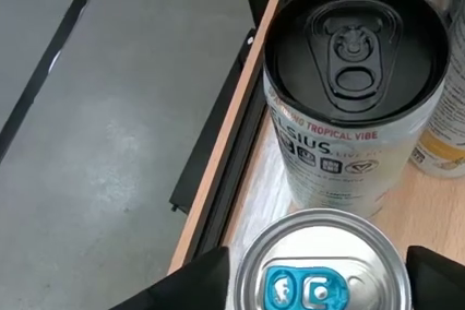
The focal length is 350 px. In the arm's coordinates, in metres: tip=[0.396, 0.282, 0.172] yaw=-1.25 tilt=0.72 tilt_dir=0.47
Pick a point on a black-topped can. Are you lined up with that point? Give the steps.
Black-topped can: pixel (354, 92)
Spot straight below the gripper: (314, 260)
Error right in the image ≈ 0.014 m
Error up in the image ≈ 0.043 m
Image right, in the arm's axes = (cos(yaw), sin(yaw)) = (cos(-1.25), sin(-1.25)) = (0.315, -0.949)
Image up, in the arm's axes = (-sin(yaw), cos(yaw)) = (0.949, 0.315)
Move = error right × image right + error up × image up = 0.014 × (0.315, -0.949) + 0.043 × (0.949, 0.315) = (0.045, 0.000) m
Goal = tip + move = (0.396, 0.282) + (0.045, 0.000) = (0.441, 0.282) m
Length of the move = √(0.045² + 0.000²) = 0.045 m
Lined up (within 0.02 m)? 0.045 ≥ 0.02, so no
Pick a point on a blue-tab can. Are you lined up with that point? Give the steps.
Blue-tab can: pixel (319, 298)
Spot straight below the gripper: (314, 260)
Error right in the image ≈ 0.001 m
Error up in the image ≈ -0.012 m
Image right, in the arm's axes = (cos(yaw), sin(yaw)) = (cos(-1.25), sin(-1.25)) = (0.315, -0.949)
Image up, in the arm's axes = (-sin(yaw), cos(yaw)) = (0.949, 0.315)
Move = error right × image right + error up × image up = 0.001 × (0.315, -0.949) + (-0.012) × (0.949, 0.315) = (-0.011, -0.005) m
Goal = tip + move = (0.396, 0.282) + (-0.011, -0.005) = (0.385, 0.277) m
Length of the move = √((-0.011)² + (-0.005)²) = 0.012 m
Lined up (within 0.02 m)? 0.012 < 0.02, so yes
